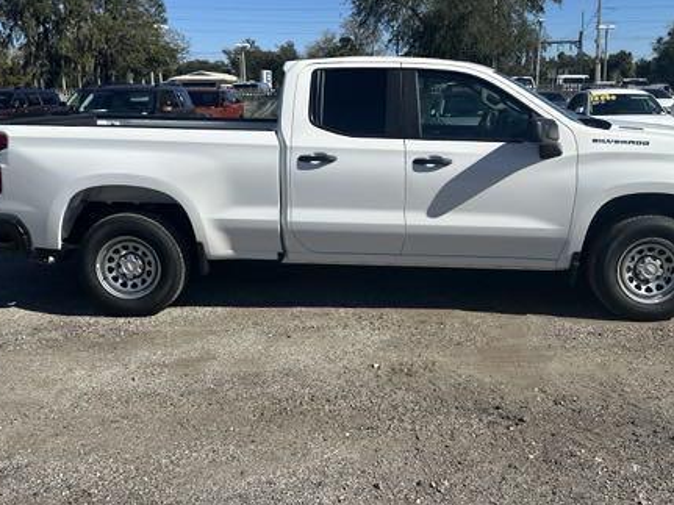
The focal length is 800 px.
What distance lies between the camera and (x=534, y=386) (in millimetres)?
4739

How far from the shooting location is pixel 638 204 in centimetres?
571

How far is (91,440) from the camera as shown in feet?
13.8

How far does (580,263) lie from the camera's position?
5.86 meters

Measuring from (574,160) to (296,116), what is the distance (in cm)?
202

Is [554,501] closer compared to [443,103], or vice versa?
[554,501]

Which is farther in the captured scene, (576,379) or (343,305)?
(343,305)

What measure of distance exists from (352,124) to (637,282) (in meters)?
2.39

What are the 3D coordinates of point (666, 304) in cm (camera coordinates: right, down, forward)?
(241, 38, 575)

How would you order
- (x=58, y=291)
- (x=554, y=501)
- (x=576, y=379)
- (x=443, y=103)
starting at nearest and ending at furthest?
(x=554, y=501)
(x=576, y=379)
(x=443, y=103)
(x=58, y=291)

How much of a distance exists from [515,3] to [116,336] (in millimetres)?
44453

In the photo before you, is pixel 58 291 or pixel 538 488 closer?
pixel 538 488

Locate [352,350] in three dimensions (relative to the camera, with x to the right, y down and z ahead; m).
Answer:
(0.11, 0.66, 5.36)

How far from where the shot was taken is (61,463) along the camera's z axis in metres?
3.96

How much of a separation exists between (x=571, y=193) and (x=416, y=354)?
1.60m

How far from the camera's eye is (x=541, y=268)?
19.0 ft

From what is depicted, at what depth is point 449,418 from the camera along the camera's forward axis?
14.2 ft

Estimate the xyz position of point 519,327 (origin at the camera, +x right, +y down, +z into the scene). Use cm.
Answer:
(132, 54, 573)

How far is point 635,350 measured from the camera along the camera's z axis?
527cm

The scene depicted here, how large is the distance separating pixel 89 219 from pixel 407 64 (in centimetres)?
268

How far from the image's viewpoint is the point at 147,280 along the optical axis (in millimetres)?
6069

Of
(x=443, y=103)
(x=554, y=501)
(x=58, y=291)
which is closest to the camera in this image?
(x=554, y=501)

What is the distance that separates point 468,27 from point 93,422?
4155 centimetres
